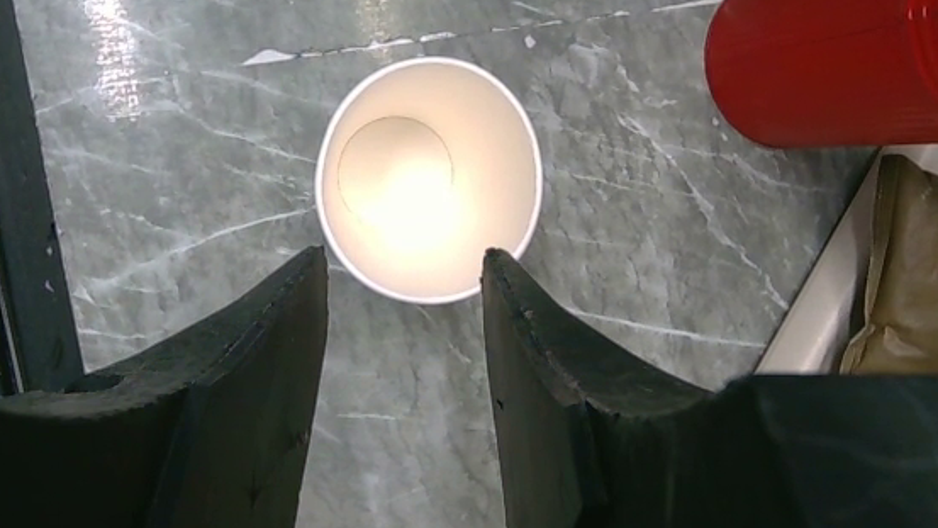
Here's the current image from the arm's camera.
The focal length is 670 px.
Would the takeout coffee cup at (426,179) remain out ahead of the end effector after it moves 20 centimetres forward?
No
